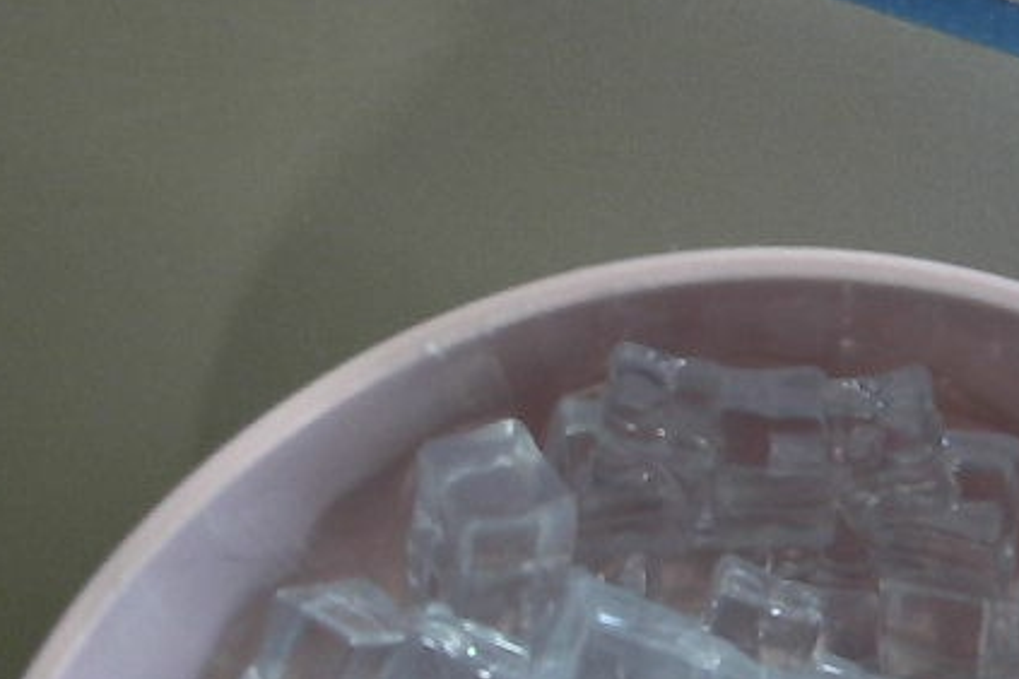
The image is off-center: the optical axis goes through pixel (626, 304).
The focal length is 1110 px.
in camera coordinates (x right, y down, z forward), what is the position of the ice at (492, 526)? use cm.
(-2.2, 3.6, 18.2)
